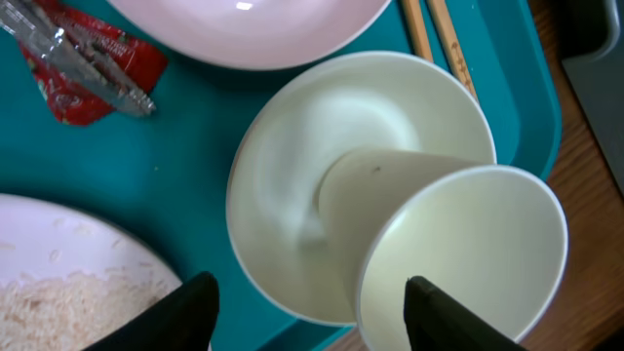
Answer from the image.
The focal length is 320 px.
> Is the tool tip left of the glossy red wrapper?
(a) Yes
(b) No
(b)
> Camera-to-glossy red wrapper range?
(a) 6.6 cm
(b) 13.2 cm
(b)
